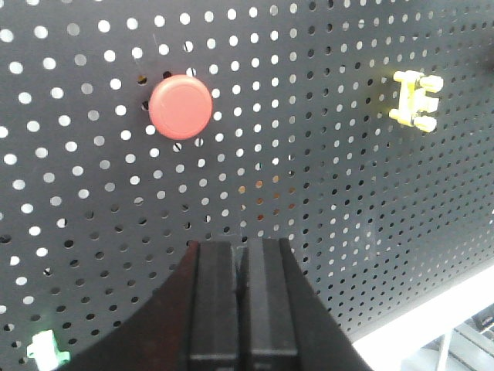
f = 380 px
### If the yellow clip slid into the red button located at (181, 102), which way would the red button located at (181, 102) get knocked from the camera's view, right or left?
left

### Relative to the yellow clip, is steering to the left a move away from or toward it?
away from

### If the two vertical halves of the frame changed places, would the black pegboard located at (381, 204) be found to the right of the centre line?
no

